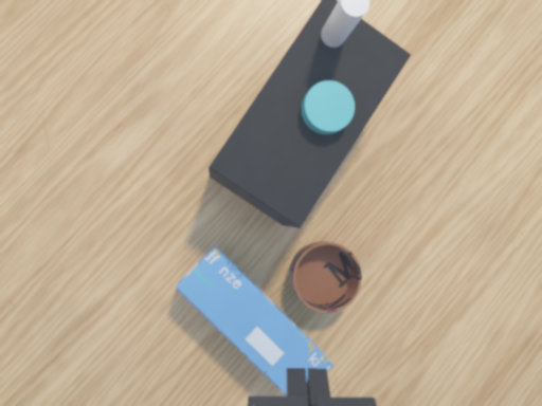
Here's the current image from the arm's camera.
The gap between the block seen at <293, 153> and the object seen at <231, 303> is 3 cm.
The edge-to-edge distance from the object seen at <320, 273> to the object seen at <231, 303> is 1 cm.
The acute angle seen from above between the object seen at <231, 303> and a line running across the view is 45 deg.
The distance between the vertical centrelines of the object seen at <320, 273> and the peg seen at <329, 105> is 7 cm.
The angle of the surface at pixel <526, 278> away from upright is 90 deg.
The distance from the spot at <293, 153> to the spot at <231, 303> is 7 cm.
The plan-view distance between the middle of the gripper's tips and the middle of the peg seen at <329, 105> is 10 cm.
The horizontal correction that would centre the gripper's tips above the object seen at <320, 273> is 3 cm.
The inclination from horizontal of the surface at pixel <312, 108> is 0 deg.
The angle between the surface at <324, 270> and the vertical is 90 deg.
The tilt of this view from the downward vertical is 8 deg.
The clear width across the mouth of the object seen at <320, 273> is 3 cm.
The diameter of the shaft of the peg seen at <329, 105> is 2 cm.
